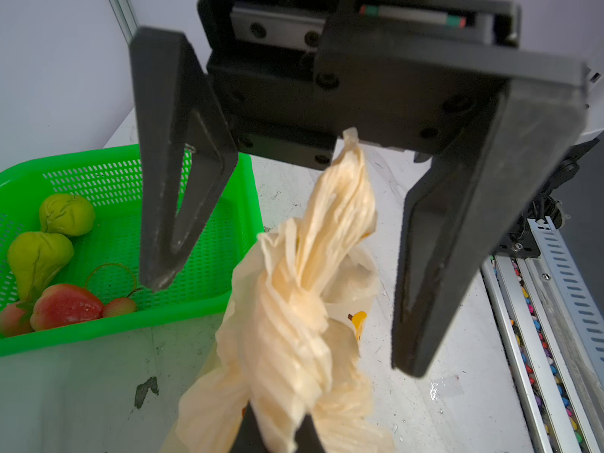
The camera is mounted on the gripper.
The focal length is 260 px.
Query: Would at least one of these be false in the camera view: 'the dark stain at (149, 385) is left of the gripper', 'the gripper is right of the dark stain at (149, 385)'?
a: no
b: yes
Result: a
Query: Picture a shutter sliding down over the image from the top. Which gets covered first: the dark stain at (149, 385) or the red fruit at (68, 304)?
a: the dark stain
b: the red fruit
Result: b
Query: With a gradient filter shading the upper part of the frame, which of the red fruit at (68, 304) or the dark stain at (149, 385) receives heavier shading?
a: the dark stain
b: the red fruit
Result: b
